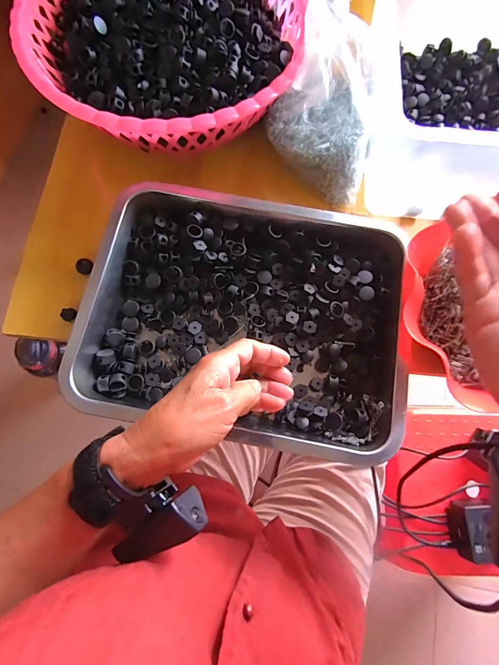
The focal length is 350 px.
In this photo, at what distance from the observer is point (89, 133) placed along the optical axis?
42.7cm

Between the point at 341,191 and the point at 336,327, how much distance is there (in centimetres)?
16.5

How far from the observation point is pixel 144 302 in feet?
1.225

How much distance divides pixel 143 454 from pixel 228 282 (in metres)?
0.200

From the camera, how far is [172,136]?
0.349 metres

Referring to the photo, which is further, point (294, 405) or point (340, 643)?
point (340, 643)

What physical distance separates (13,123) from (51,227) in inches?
32.51

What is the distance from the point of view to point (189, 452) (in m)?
0.238

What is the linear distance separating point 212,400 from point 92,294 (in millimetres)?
177

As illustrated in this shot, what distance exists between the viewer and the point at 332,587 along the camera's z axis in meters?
0.434

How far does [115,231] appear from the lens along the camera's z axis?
1.173 ft

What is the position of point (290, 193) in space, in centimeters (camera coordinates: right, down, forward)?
(5.2, -17.4, 44.2)

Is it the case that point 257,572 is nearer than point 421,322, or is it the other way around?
point 257,572

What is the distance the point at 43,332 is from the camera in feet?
1.264

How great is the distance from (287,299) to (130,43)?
1.028ft

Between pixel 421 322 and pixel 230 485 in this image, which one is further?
pixel 230 485

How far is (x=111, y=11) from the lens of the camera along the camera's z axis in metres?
0.381

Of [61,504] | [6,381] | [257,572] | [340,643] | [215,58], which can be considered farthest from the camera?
[6,381]

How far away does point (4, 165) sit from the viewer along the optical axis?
0.955 meters

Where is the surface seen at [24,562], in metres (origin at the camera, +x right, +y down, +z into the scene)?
(-0.147, 0.151, 0.231)

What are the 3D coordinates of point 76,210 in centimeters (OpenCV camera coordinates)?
(-20.6, -14.5, 42.1)

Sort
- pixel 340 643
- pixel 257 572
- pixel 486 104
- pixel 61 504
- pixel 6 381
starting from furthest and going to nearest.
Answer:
pixel 6 381 > pixel 486 104 > pixel 340 643 > pixel 257 572 > pixel 61 504
